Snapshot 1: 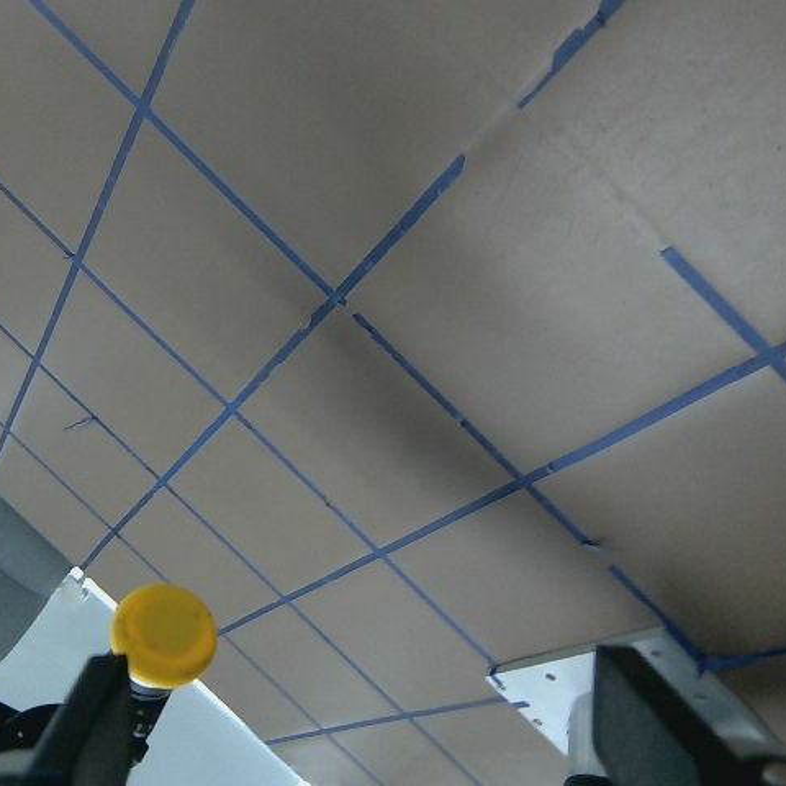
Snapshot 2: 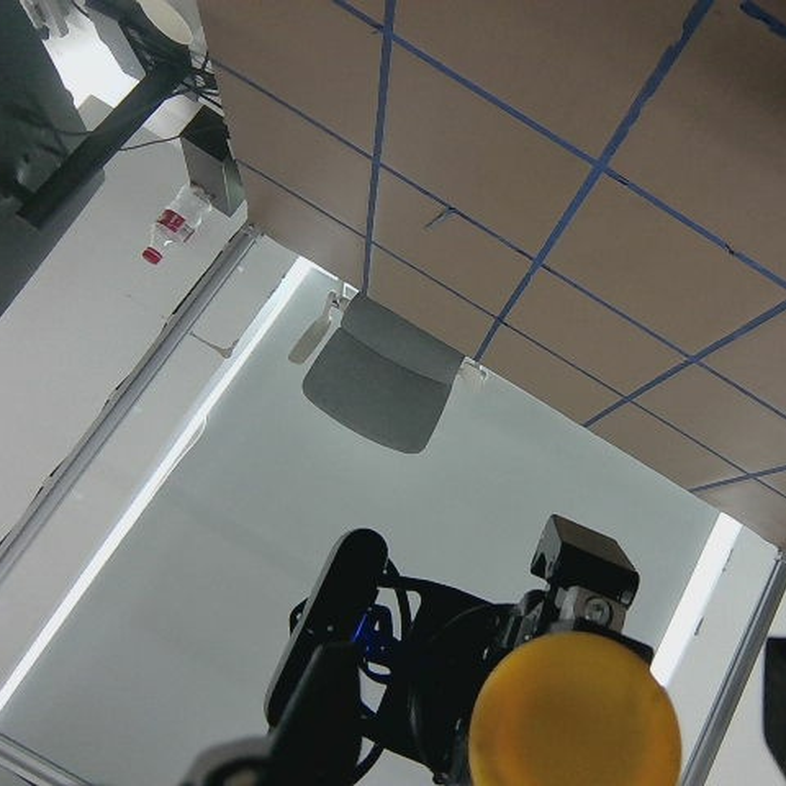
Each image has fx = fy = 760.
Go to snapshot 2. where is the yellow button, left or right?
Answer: right
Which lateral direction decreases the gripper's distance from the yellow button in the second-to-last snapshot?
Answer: left
